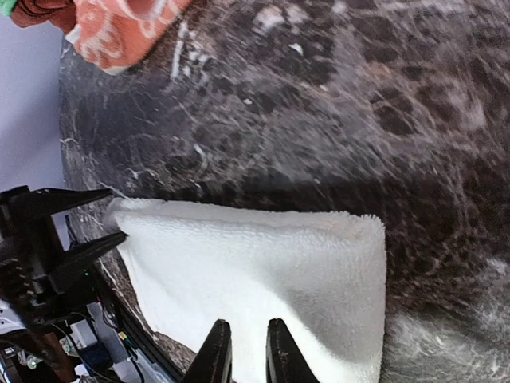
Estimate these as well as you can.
The gripper is, relative to the orange towel at (115, 32) in this image, on the right.
In image coordinates, the gripper lies on the following side of the half-rolled cream towel at (204, 263): right.
Considering only the image's vertical axis, the way the half-rolled cream towel at (204, 263) lies from the orange towel at (115, 32) is down.
